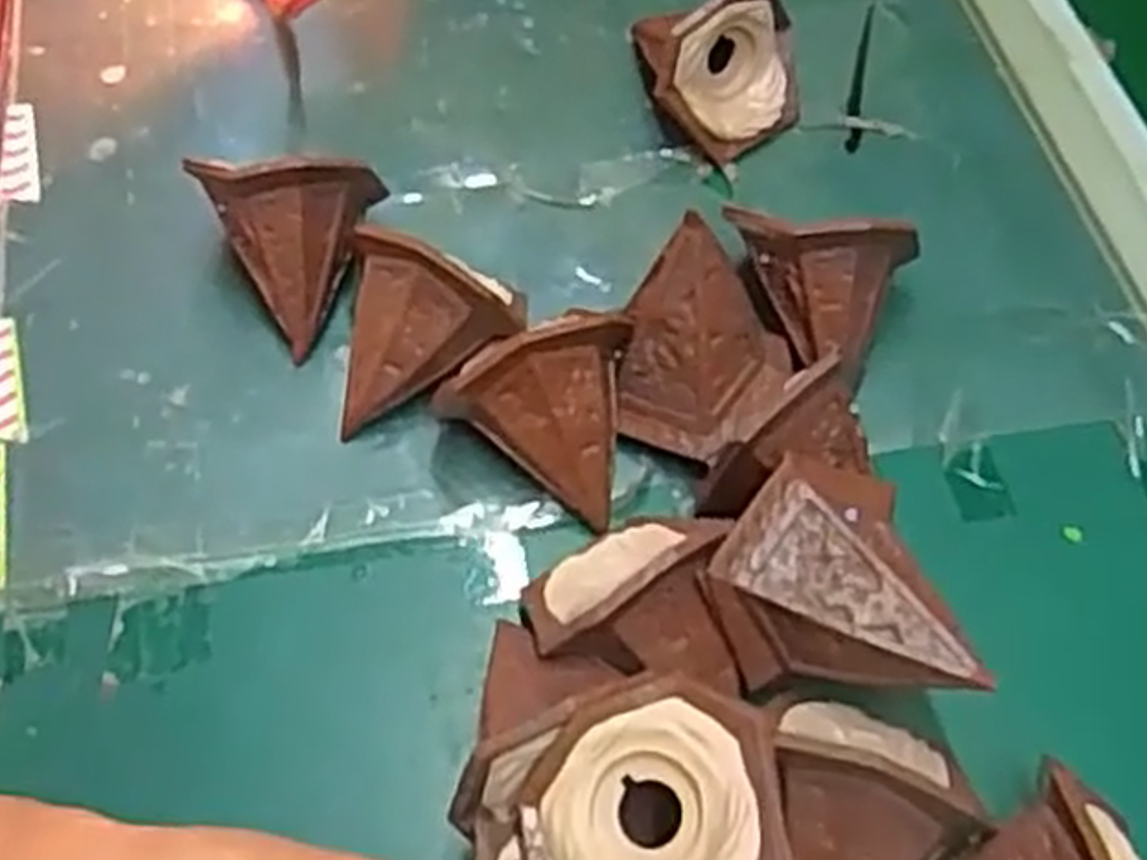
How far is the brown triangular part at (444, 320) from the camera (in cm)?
42.3
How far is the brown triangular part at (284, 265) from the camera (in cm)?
44.1
